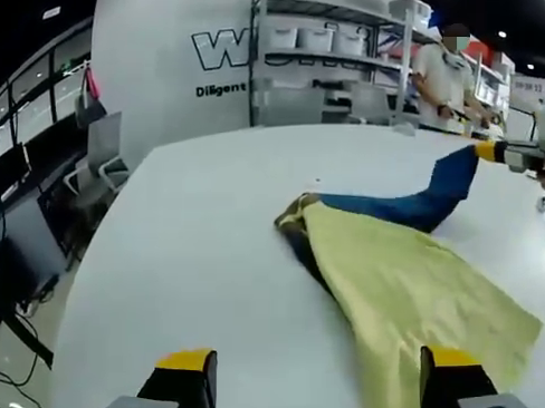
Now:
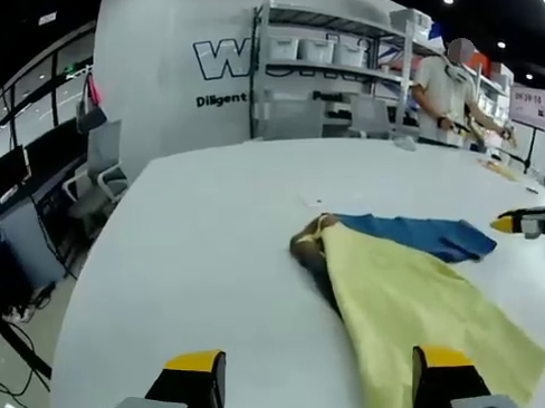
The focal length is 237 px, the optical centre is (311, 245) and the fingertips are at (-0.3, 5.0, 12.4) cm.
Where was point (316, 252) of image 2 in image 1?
[299, 231]
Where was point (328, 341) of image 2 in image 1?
[316, 315]
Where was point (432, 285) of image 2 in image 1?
[418, 258]
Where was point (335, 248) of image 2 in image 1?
[317, 226]
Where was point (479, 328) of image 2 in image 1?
[470, 297]
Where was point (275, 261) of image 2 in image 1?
[265, 242]
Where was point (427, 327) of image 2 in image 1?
[416, 297]
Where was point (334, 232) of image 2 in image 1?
[314, 210]
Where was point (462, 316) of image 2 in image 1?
[451, 285]
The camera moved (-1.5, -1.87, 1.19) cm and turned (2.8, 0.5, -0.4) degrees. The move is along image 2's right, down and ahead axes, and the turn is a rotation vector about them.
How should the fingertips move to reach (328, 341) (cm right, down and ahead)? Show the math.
In image 1: (316, 315)
Lens distortion: too large to triangulate
Depth by eye ≈ 22.7 cm
Right of the camera ≈ 1.8 cm
Down from the camera ≈ 9.8 cm
Offset = (right, down, depth) - fingertips = (1.8, 9.8, 22.7) - (-0.3, 5.0, 12.4) = (2.1, 4.8, 10.3) cm
Would closing now pinch that exact spot? no
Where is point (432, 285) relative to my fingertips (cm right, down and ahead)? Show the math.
In image 1: (418, 258)
Lens distortion: too large to triangulate
Depth by eye ≈ 29.2 cm
Right of the camera ≈ 16.7 cm
Down from the camera ≈ 5.6 cm
Offset = (right, down, depth) - fingertips = (16.7, 5.6, 29.2) - (-0.3, 5.0, 12.4) = (17.0, 0.6, 16.8) cm
Would closing now pinch that exact spot? no
